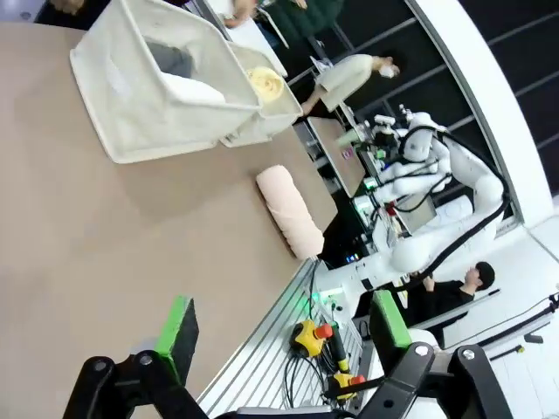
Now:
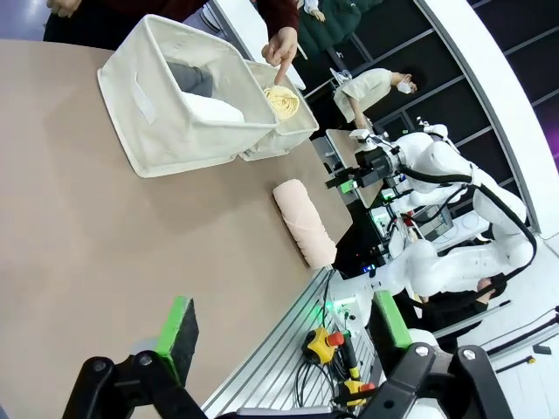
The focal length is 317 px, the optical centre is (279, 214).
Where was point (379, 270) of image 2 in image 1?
[366, 261]
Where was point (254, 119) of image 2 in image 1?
[236, 100]
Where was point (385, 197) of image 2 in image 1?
[368, 186]
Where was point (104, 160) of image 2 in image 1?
[76, 144]
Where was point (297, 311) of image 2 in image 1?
[283, 303]
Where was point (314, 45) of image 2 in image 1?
[295, 32]
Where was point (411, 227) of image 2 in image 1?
[394, 216]
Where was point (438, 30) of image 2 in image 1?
[421, 19]
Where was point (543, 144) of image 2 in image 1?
[526, 134]
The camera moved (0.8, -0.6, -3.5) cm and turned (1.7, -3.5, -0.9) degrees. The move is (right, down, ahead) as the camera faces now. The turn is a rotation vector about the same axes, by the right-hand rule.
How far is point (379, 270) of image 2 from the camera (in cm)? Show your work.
Same point in image 1: (366, 261)
Lens distortion: small
Corrected for the turn = (366, 261) rotated by (-1.7, 3.5, 0.9) degrees = (387, 273)
Parallax in x = 387 − 379 = 8 px, too small to triangulate
Estimated depth ≈ 102.6 cm
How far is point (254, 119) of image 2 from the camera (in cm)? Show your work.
Same point in image 1: (236, 100)
Lens distortion: small
Corrected for the turn = (236, 100) rotated by (-1.7, 3.5, 0.9) degrees = (258, 111)
Parallax in y = 111 − 119 = -8 px, too small to triangulate
Estimated depth ≈ 63.6 cm
